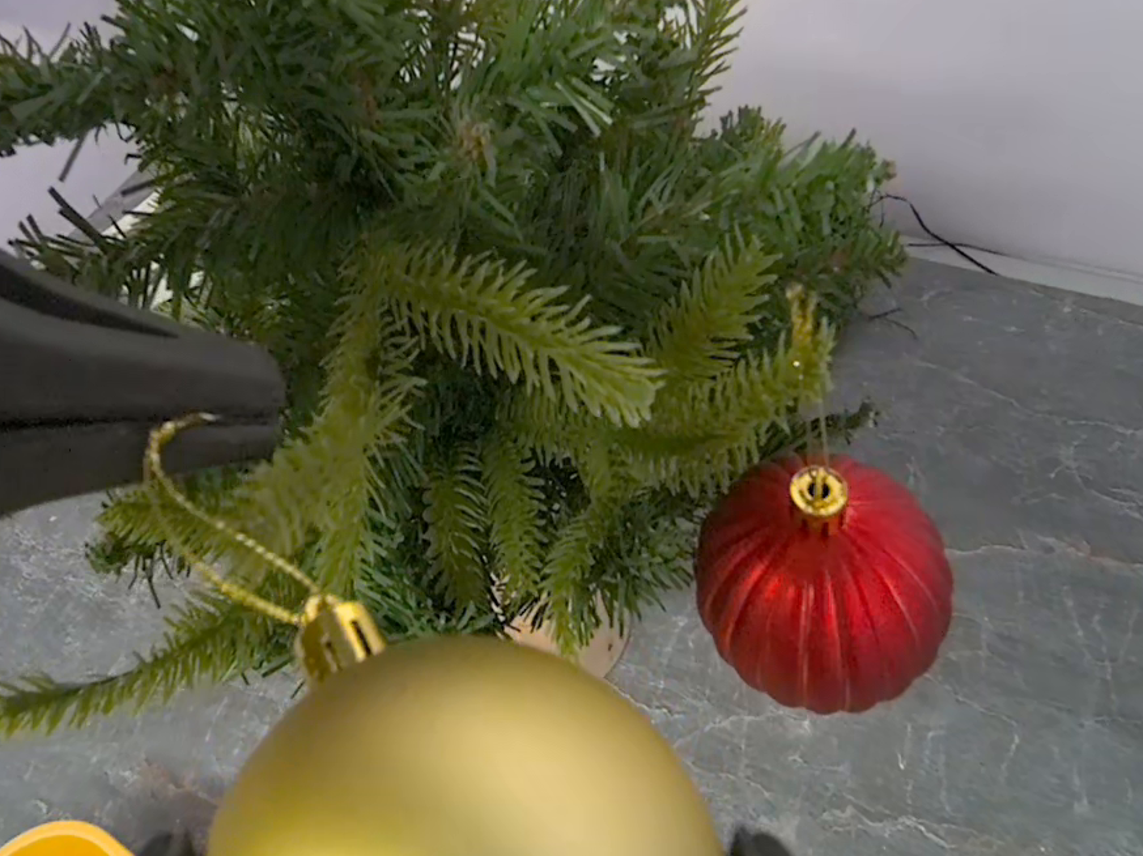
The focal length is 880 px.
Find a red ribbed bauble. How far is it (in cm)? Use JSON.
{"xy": [821, 584], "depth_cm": 18.8}
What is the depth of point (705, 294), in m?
0.222
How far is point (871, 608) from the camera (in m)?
0.186
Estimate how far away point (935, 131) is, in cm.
49.8
